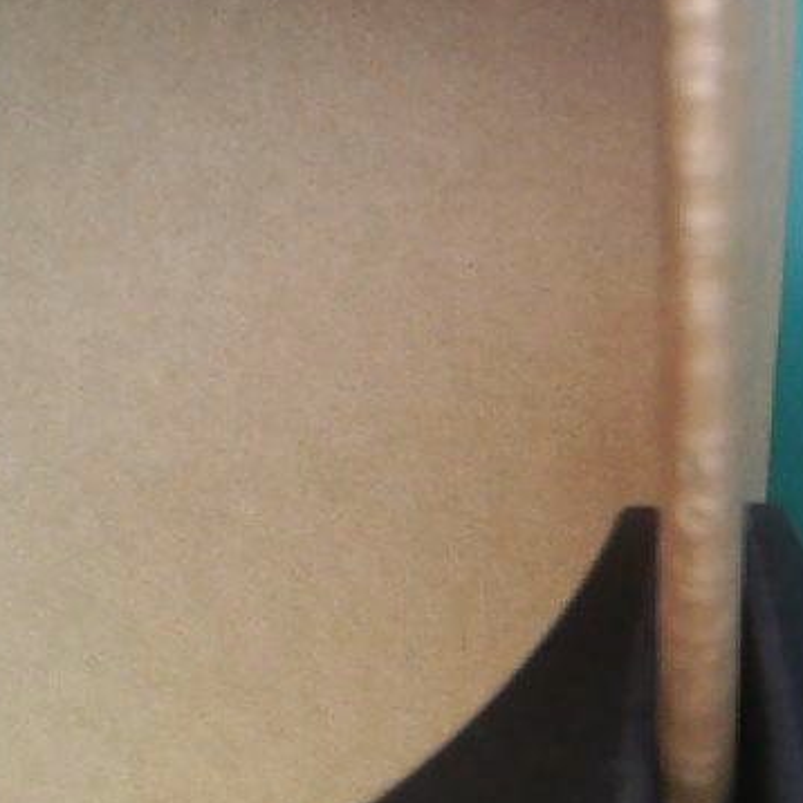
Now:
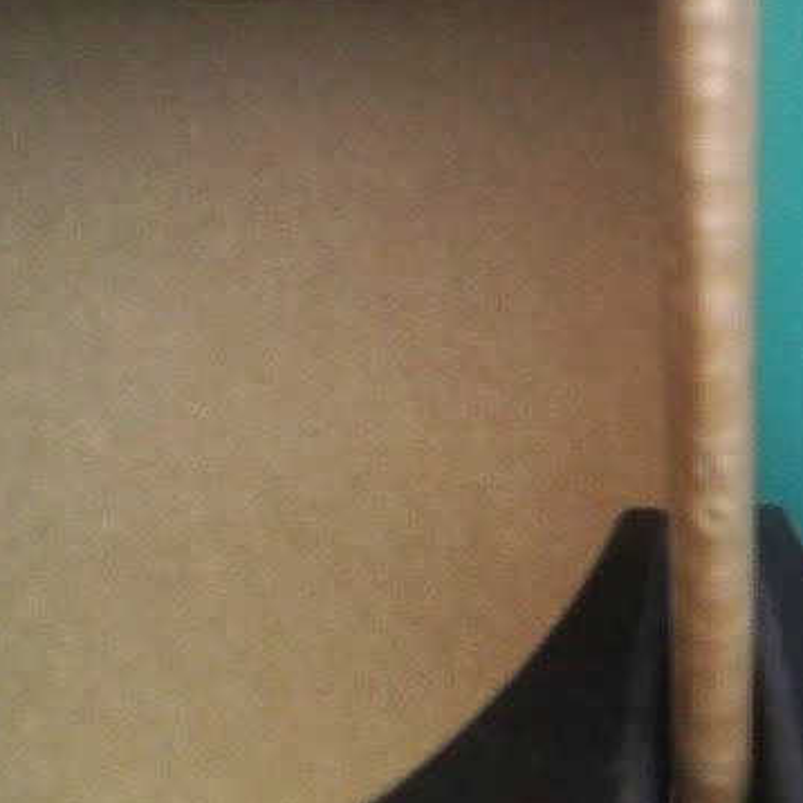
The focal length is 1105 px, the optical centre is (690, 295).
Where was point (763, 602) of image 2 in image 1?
on the gripper
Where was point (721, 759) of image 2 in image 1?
moved
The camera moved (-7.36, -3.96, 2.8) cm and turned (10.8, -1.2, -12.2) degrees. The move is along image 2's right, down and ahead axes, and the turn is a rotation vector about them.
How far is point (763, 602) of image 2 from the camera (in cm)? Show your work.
Same point in image 1: it moves with the camera, so can't triangulate
Depth ≈ 9.2 cm
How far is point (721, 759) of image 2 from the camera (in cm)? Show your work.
Same point in image 1: it moved, so can't triangulate
Depth ≈ 8.6 cm
